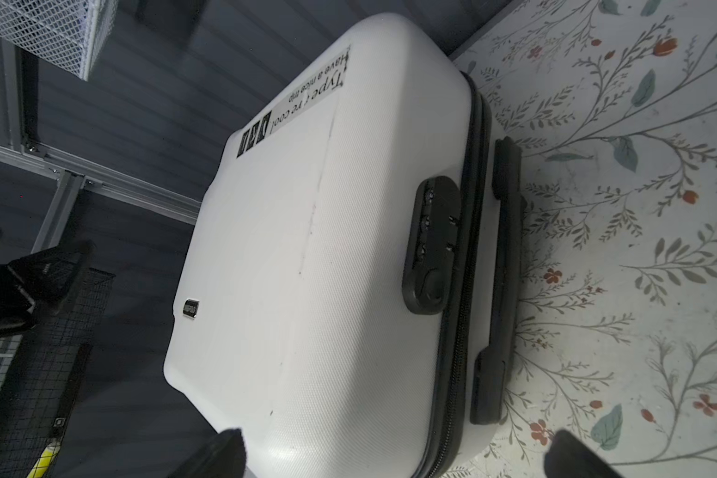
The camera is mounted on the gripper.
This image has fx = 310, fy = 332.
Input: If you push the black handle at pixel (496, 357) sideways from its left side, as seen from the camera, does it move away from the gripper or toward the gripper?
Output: away from the gripper
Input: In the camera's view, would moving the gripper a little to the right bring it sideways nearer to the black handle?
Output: yes
